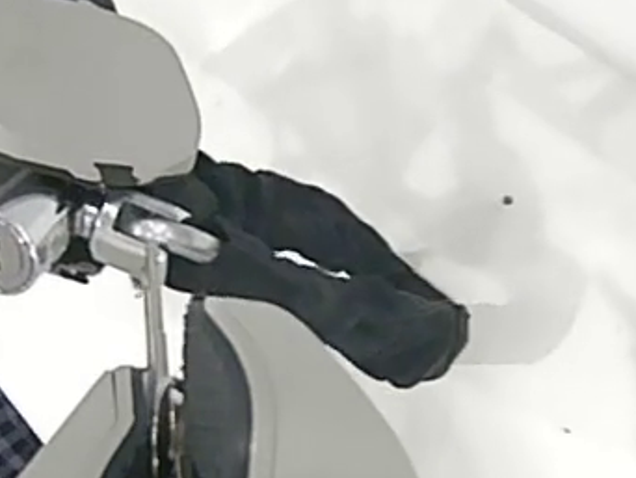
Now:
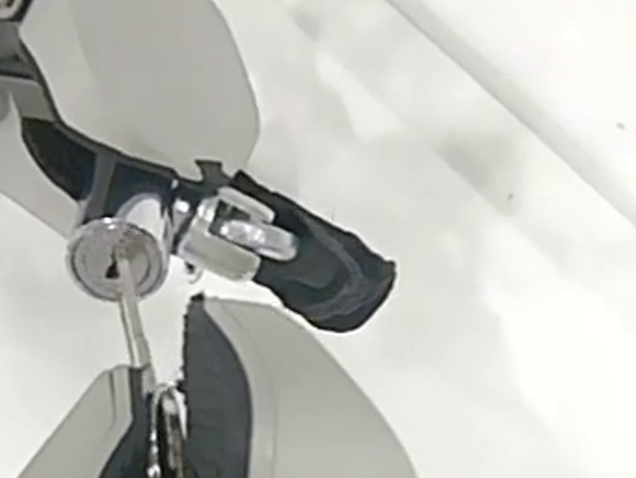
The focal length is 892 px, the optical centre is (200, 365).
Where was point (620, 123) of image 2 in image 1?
out of view
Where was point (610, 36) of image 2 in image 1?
out of view
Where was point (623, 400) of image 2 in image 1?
out of view
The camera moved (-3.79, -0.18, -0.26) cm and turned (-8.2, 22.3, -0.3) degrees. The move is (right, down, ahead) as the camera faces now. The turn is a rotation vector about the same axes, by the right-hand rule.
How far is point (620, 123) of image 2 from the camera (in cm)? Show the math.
Match in image 1: out of view, so can't triangulate
Estimated depth ~ 35.3 cm
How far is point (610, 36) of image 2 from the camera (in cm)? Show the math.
Match in image 1: out of view, so can't triangulate
Estimated depth ~ 35.0 cm
